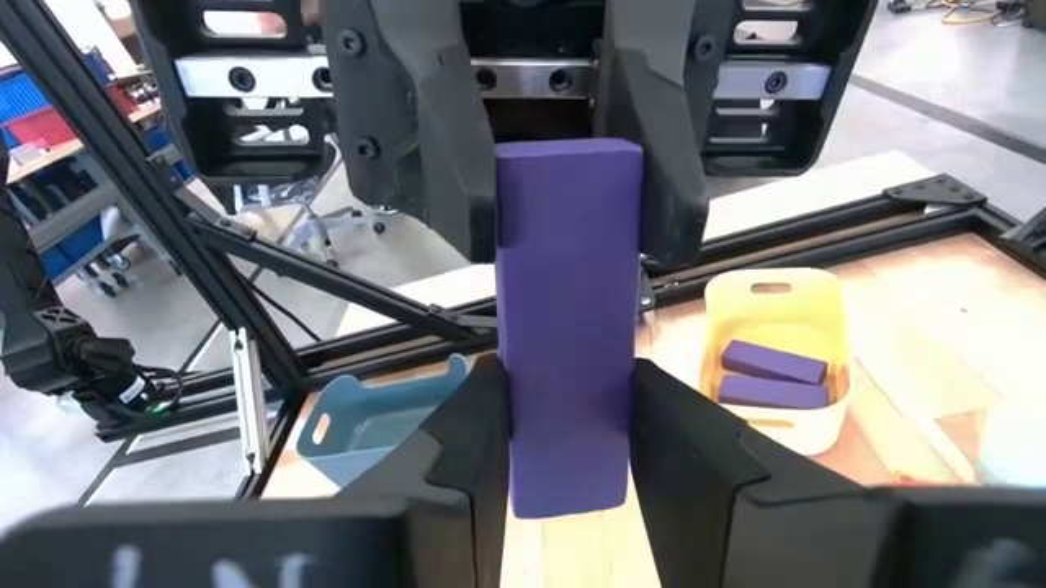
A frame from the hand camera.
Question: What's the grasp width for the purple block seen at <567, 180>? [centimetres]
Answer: 2.4cm

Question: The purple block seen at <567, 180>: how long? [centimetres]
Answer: 7.2cm

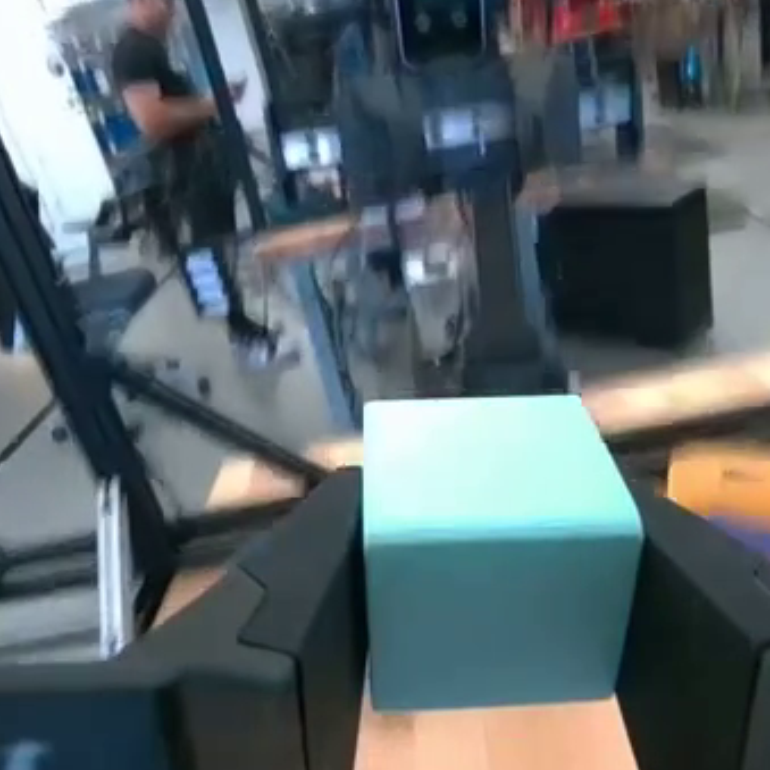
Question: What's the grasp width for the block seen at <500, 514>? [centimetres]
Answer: 3.0cm

